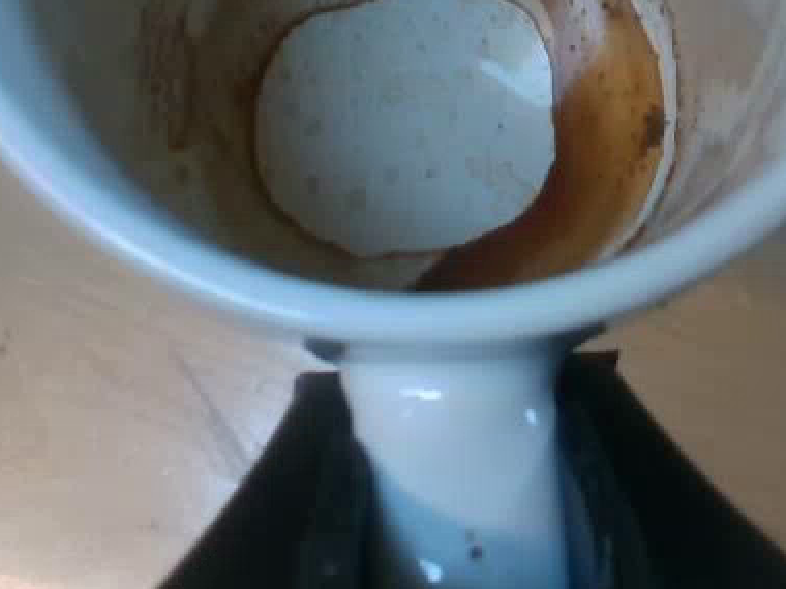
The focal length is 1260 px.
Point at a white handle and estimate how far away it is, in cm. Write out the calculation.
Position in the image: (460, 435)
Opposite edges: (377, 498), (559, 492)
Span in pixels = sqrt((559 - 377)^2 + (498 - 492)^2) = 182 px
True span ≈ 1.4 cm
Depth = focal length * true span / span in pixels = 1260 * 1.4 / 182 = 9.7 cm
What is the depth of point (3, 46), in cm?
9.9
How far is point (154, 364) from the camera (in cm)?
36.3
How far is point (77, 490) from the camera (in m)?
0.356
